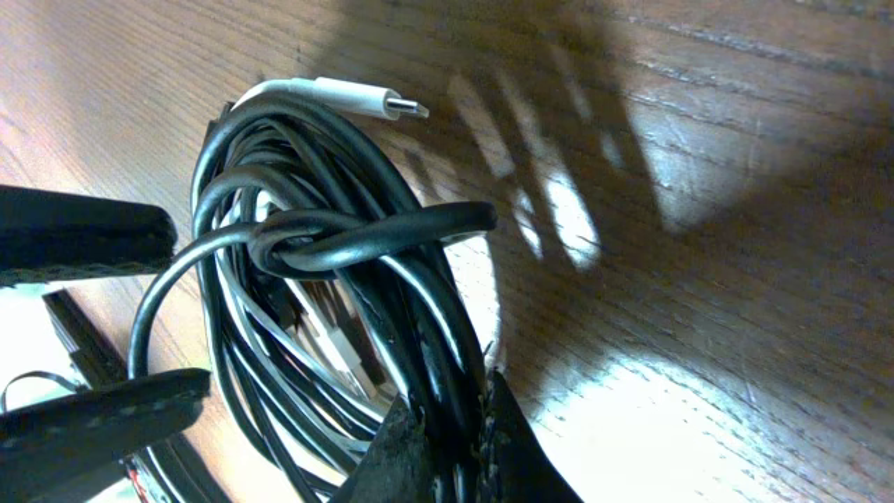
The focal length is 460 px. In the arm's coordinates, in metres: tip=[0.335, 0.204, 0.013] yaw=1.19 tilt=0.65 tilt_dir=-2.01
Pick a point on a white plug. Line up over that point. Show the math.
White plug: at (358, 98)
Where the gripper would land: (504, 357)
Error right in the image ≈ -0.037 m
Error up in the image ≈ 0.061 m
Image right, in the arm's axes = (cos(yaw), sin(yaw)) = (cos(1.19), sin(1.19)) = (0.372, 0.928)
Image up, in the arm's axes = (-sin(yaw), cos(yaw)) = (-0.928, 0.372)
Move = error right · image right + error up · image up = -0.037 · (0.372, 0.928) + 0.061 · (-0.928, 0.372) = (-0.070, -0.012) m
Goal = tip + move = (0.335, 0.204) + (-0.070, -0.012) = (0.265, 0.192) m
Length of the move = √((-0.070)² + (-0.012)²) = 0.071 m
Lined up before the move (within 0.02 m)? 0.071 ≥ 0.02, so no
